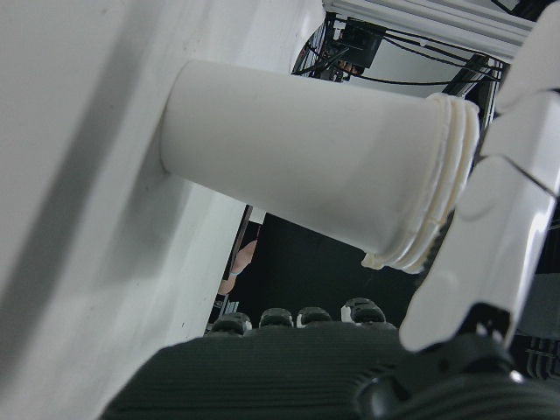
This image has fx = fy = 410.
The spot at pixel <18, 325> lies at roughly 106 millimeters from the camera.
In camera coordinates, the cup at <314, 179> has a depth of 151 millimeters.
From where the picture was taken, the spot at pixel <460, 187> is about 144 millimeters away.
From where the picture was taken, the spot at pixel <437, 394> is about 66 millimeters away.
Comparing the spot at pixel <344, 386> and the spot at pixel <84, 175>, the more distant object is the spot at pixel <84, 175>.
Of the spot at pixel <418, 162> and the spot at pixel <108, 33>, the more distant from the viewpoint is the spot at pixel <418, 162>.
